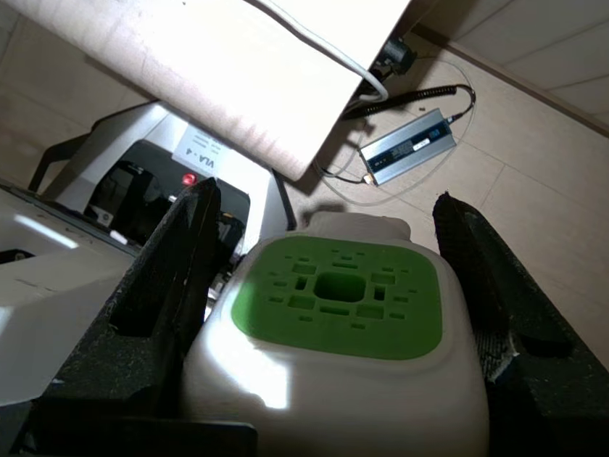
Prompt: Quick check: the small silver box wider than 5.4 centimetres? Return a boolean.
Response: True

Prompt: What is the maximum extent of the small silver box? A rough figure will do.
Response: Approx. 21 centimetres

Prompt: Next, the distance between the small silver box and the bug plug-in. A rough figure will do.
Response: Approx. 109 centimetres

